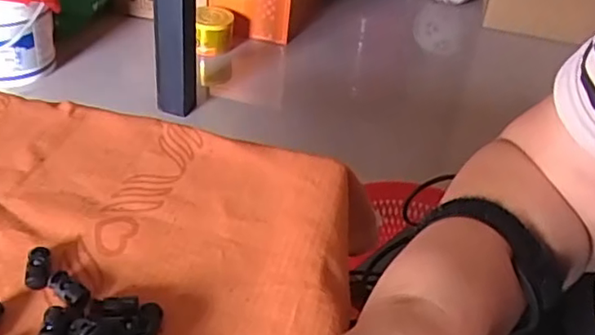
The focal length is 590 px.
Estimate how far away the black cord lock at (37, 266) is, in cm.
36.7
